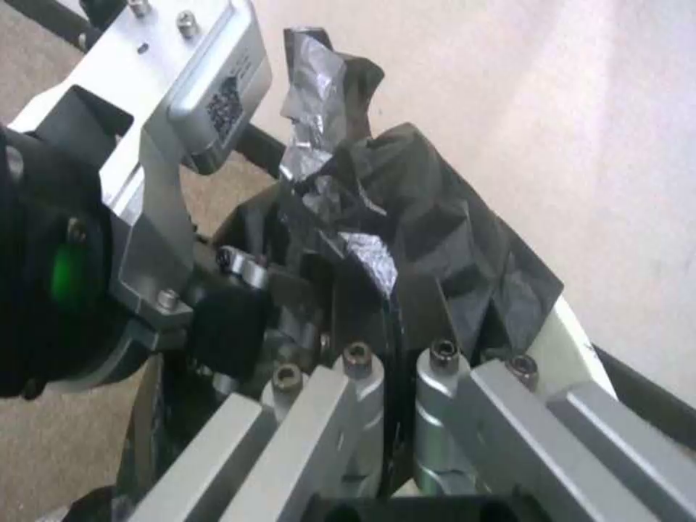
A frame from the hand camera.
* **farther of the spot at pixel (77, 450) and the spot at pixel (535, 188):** spot at pixel (535, 188)
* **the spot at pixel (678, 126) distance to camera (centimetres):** 35.5
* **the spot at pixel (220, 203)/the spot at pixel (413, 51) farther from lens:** spot at pixel (220, 203)
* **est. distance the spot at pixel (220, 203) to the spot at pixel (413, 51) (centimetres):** 34.1
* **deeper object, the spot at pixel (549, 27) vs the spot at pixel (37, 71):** spot at pixel (37, 71)
